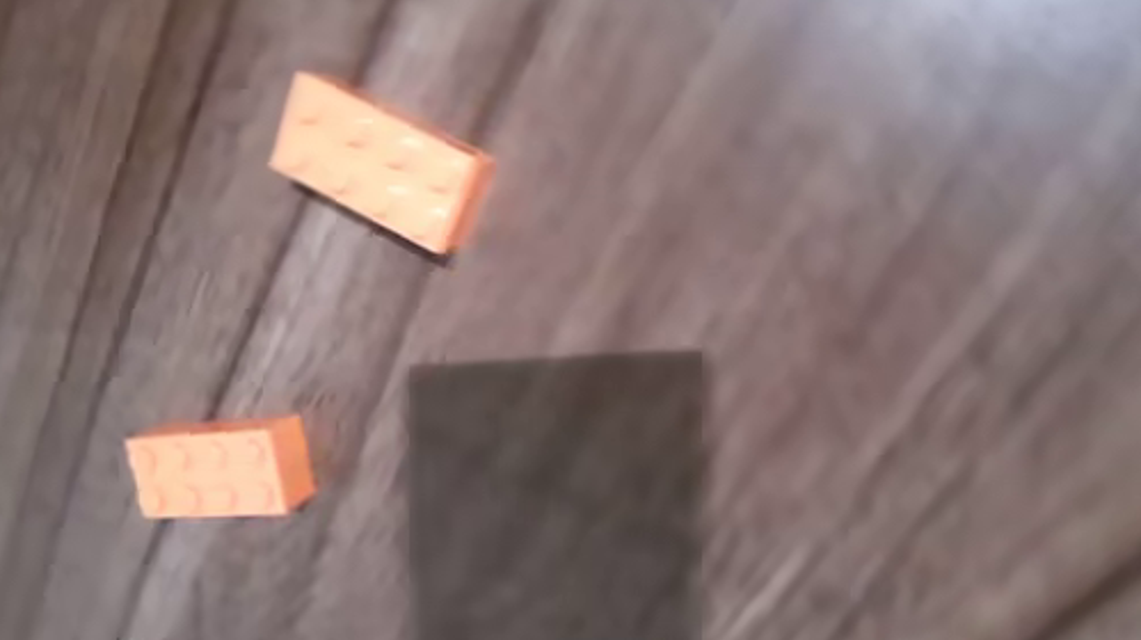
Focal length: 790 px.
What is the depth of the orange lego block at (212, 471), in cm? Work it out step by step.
True size ≈ 3.7 cm
Edge pixels: (133, 477), (309, 464)
Apparent size = √((309 − 133)² + (477 − 464)²) = 176 px
Distance = focal length × true size / apparent size = 790 × 3.7 / 176 = 16.6 cm
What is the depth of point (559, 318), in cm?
13.7
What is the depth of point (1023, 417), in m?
0.116
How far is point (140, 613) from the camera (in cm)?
18.6
